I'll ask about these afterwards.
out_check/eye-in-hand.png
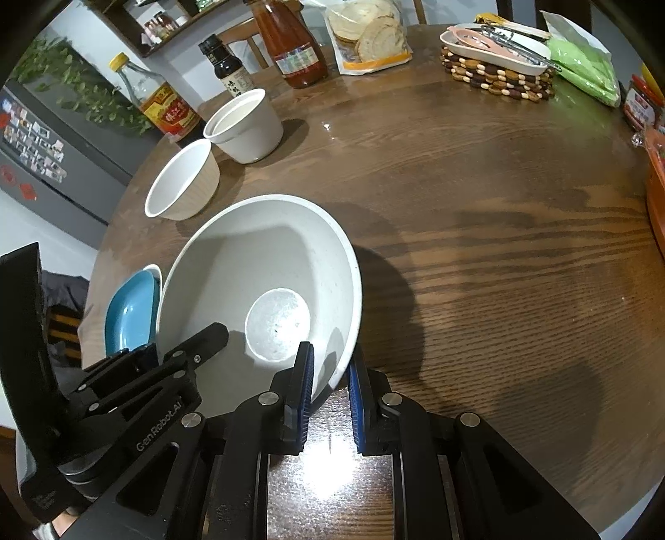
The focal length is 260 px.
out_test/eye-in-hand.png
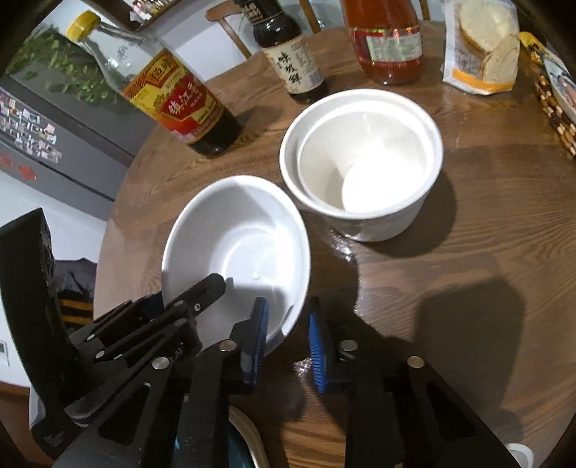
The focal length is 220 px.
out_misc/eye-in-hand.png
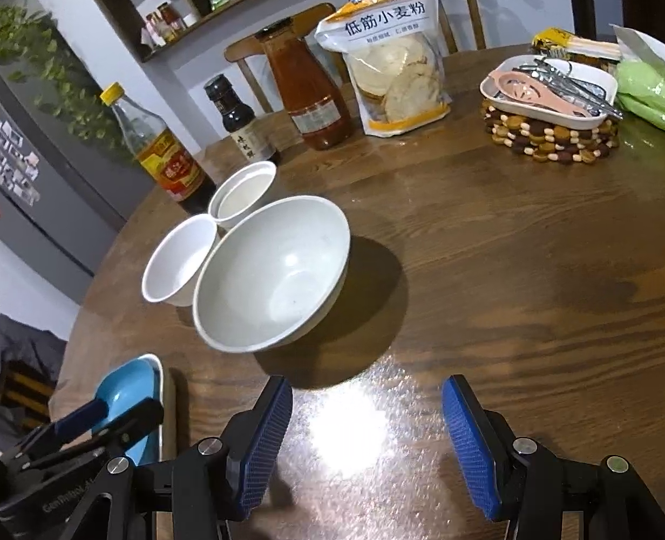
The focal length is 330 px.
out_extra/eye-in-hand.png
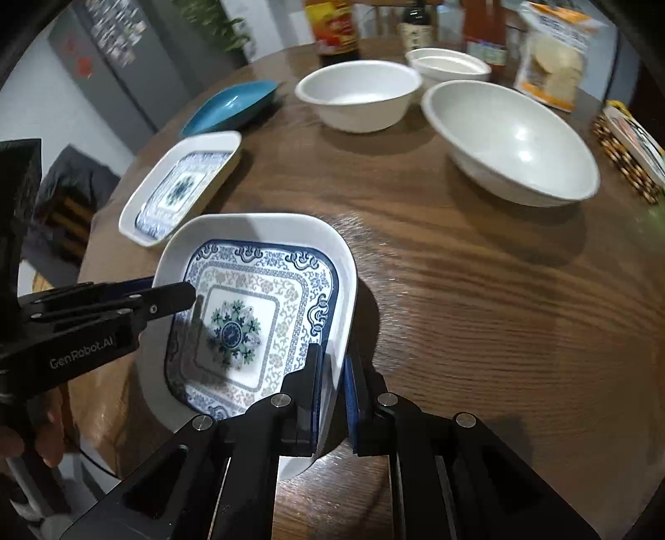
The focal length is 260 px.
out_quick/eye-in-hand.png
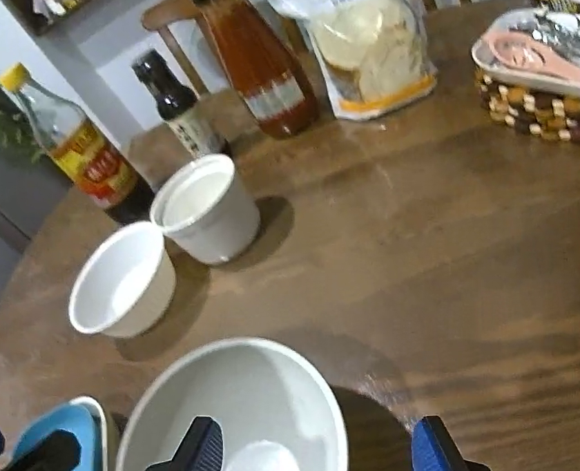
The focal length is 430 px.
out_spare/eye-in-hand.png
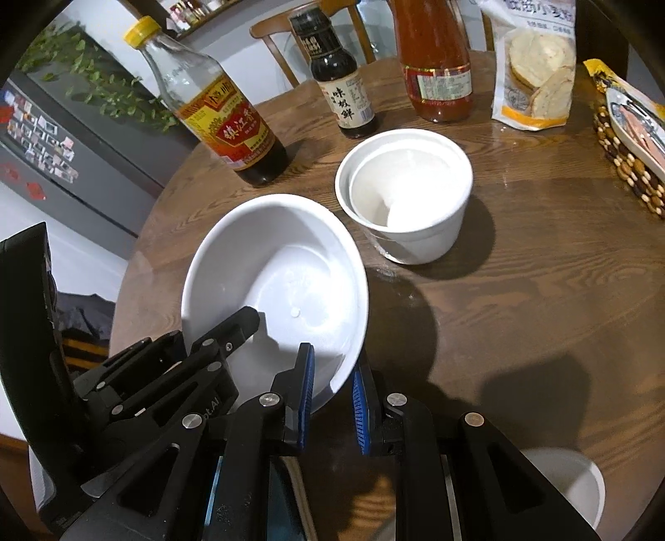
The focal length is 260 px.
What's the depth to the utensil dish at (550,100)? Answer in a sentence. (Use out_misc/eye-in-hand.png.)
I'd estimate 259mm.
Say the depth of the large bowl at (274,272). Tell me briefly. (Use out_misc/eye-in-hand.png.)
303mm or so.
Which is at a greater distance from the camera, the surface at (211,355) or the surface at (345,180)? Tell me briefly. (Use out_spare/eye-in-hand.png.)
Probably the surface at (345,180).
